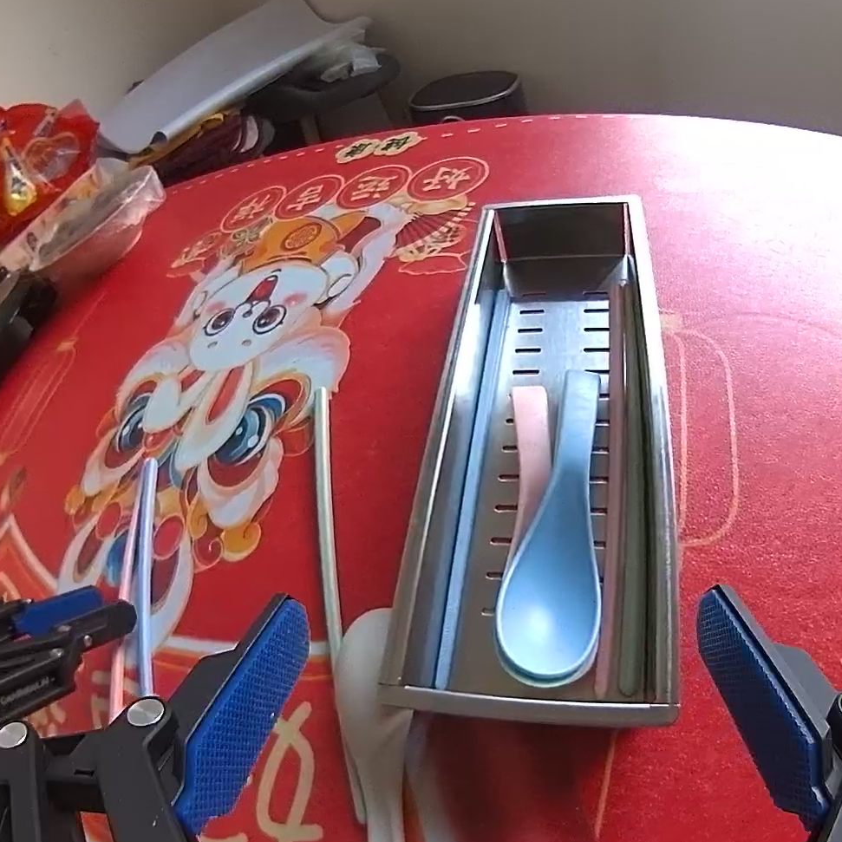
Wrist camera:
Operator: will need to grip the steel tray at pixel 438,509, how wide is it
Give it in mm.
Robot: 94
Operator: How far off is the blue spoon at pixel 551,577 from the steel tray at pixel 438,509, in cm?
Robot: 5.1
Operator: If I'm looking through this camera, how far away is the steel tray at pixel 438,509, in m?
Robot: 0.207
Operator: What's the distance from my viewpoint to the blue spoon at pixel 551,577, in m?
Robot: 0.192
